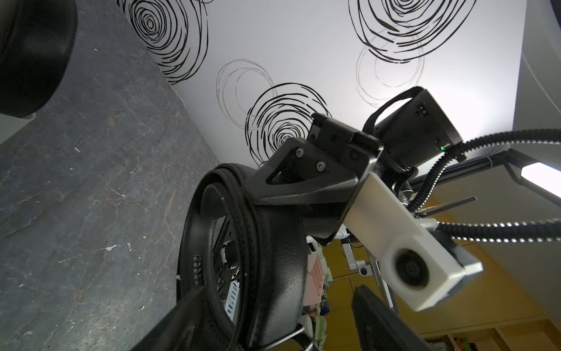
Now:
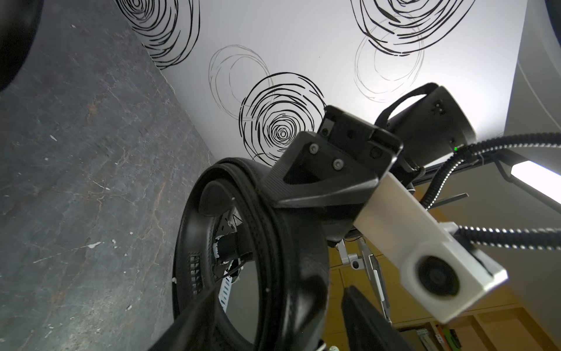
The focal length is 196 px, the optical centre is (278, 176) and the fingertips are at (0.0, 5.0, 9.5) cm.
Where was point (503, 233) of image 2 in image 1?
[486, 228]
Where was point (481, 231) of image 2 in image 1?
[466, 226]
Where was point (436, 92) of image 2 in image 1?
[420, 95]
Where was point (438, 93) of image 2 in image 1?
[421, 96]
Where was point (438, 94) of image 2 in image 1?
[421, 97]
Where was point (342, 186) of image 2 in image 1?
[321, 186]
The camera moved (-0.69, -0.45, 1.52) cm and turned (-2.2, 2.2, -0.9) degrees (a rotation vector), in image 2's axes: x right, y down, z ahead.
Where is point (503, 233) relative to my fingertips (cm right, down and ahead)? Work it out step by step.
Same point in image 1: (486, 228)
Lens distortion: small
With the camera's turn undone = (486, 228) rotated by (2.2, -2.2, 0.9) degrees = (468, 221)
Disparity in x = 468 - 503 = -35 px
Pixels from centre = 468 - 278 = 190 px
Depth = (focal length * move right - pixels from centre * move ahead) / disparity = (196 * (-0.69) - 190 * 1.52) / (-35) = (-135.24 - 288.8) / (-35) = -424.04 / (-35) = 12.1 cm
Right of the camera: about 13.9 cm
Down from the camera: about 3.3 cm
From the fingertips = (right, down, depth) - fingertips = (13.9, 3.3, 12.1) - (0.0, 5.0, 9.5) = (13.9, -1.7, 2.6) cm
If I closed now, would that point be between the fingertips? no
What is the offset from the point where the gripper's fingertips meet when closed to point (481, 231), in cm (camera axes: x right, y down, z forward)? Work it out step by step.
Same point in image 1: (466, 226)
Lens distortion: small
With the camera's turn undone = (466, 226) rotated by (2.2, -2.2, 0.9) degrees = (450, 219)
Disparity in x = 450 - 481 = -31 px
Pixels from centre = 450 - 278 = 172 px
Depth = (focal length * move right - pixels from centre * move ahead) / disparity = (196 * (-0.69) - 172 * 1.52) / (-31) = (-135.24 - 261.44) / (-31) = -396.68 / (-31) = 12.8 cm
Right of the camera: about 13.3 cm
Down from the camera: about 3.3 cm
From the fingertips = (right, down, depth) - fingertips = (13.3, 3.3, 12.8) - (0.0, 5.0, 9.5) = (13.3, -1.7, 3.3) cm
If I closed now, would that point be between the fingertips? no
